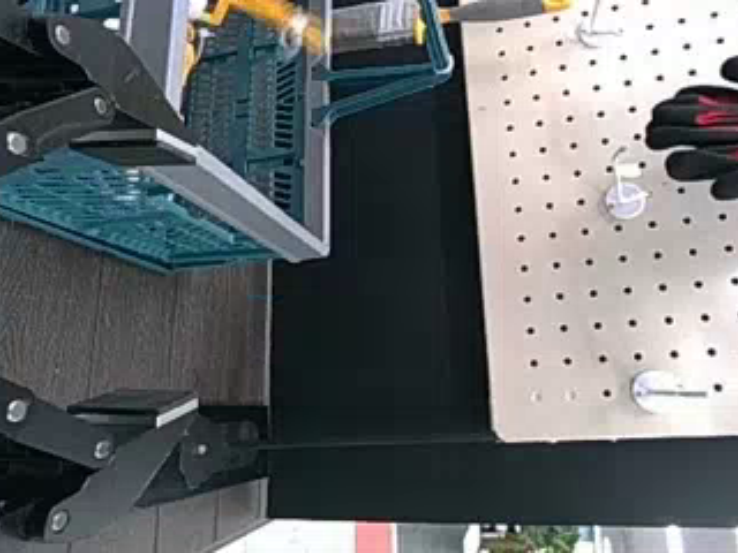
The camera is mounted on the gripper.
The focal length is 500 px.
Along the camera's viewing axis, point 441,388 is 50 cm out.
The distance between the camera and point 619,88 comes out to 47 cm.
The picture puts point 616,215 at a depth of 44 cm.
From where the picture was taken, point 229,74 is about 50 cm away.
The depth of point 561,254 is 45 cm.
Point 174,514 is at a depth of 43 cm.
